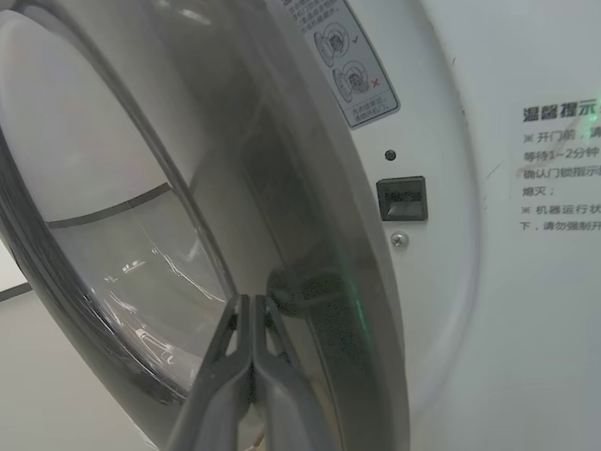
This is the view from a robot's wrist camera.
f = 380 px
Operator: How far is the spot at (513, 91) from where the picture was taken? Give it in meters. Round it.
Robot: 0.13 m
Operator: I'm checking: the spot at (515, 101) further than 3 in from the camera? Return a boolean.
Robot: True
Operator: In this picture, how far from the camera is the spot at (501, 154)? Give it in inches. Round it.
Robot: 5 in
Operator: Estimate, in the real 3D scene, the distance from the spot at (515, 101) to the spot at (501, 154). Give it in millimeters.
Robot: 17 mm
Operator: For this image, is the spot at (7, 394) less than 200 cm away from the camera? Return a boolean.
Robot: True
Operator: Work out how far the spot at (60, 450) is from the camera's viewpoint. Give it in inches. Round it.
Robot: 25 in
